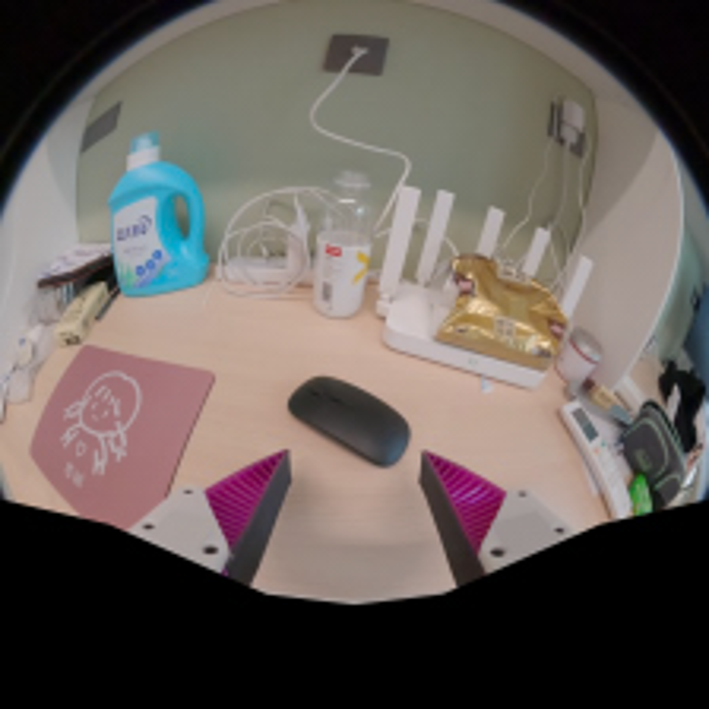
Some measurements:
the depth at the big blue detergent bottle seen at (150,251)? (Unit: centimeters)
31.0 cm.
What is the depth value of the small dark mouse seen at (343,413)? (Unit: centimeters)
22.4 cm.
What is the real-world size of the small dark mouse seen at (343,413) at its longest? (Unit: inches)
4.1 in.
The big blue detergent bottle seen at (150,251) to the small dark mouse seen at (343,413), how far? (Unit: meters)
0.372 m.
